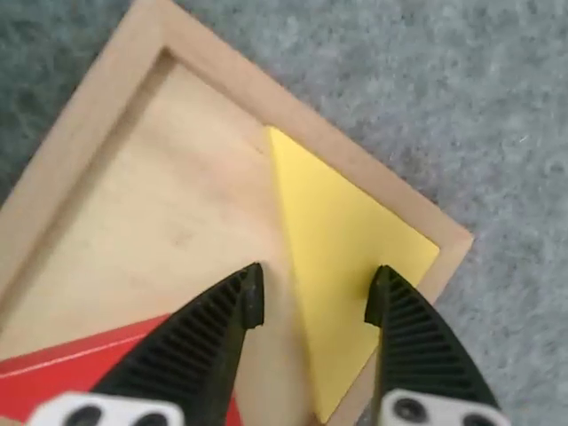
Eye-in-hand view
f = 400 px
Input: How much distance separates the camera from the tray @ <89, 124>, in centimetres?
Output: It's about 10.7 centimetres away.
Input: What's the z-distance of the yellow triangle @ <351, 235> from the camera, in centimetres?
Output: That's 13.3 centimetres.
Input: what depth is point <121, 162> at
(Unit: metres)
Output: Looks like 0.113 metres.
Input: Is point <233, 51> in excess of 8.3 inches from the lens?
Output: no
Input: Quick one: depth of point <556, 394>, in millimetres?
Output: Looks like 183 millimetres.
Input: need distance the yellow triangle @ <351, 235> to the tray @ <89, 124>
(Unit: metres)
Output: I get 0.085 metres.
